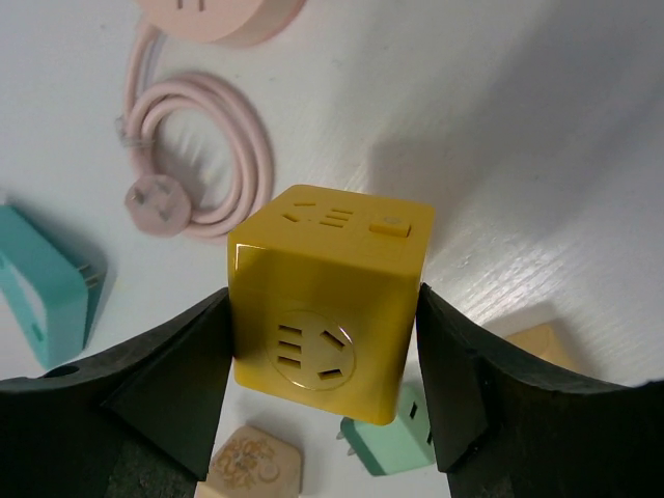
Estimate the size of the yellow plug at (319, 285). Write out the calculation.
True span: about 7.7 cm
Opposite edges: (297, 402), (338, 191)
Span in the image = sqrt((338 - 297)^2 + (402 - 191)^2) = 215 px
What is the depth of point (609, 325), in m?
0.181
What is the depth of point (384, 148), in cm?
19.8
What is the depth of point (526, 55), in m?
0.160
